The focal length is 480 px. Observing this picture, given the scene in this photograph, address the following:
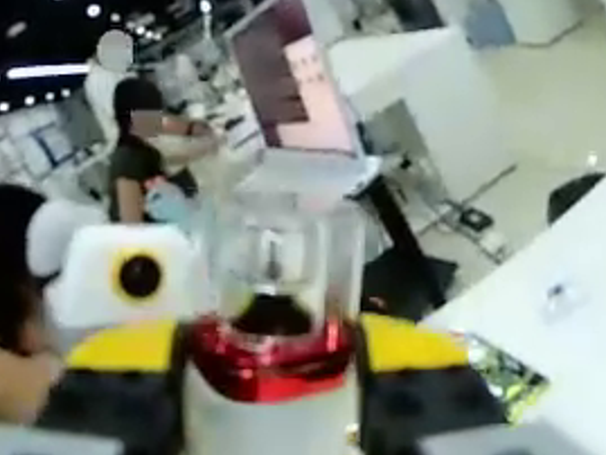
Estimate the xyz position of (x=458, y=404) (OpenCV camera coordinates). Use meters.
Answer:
(0.027, 0.033, 0.077)

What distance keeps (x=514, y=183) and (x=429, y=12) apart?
2715mm

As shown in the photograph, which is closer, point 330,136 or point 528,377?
point 528,377

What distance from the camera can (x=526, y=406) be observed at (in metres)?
0.385

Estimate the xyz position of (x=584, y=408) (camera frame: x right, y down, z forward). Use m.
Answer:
(0.245, 0.176, 0.343)

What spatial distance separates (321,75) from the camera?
0.547 meters

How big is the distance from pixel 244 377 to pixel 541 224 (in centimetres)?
182.1

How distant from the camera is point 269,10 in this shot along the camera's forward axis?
0.575 metres

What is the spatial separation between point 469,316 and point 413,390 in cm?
48.7

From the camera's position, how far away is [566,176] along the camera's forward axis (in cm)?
178.6

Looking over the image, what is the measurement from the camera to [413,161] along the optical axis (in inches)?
85.43

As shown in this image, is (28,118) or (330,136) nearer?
(330,136)

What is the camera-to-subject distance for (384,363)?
3.70 inches

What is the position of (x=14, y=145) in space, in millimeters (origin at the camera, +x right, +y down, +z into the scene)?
(-3275, -782, 4603)

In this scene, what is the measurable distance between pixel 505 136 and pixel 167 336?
2.190 metres

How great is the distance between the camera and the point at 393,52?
2.080 meters

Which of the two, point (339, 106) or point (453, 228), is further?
point (453, 228)

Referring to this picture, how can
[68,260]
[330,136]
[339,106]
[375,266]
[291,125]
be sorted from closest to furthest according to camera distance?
[68,260] → [339,106] → [330,136] → [291,125] → [375,266]

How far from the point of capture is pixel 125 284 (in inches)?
7.94

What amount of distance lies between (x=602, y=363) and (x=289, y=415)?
39.1cm

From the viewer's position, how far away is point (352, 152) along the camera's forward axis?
1.866ft

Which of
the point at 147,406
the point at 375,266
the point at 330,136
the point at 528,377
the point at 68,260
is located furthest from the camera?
the point at 375,266

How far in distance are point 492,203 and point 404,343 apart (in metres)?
2.040
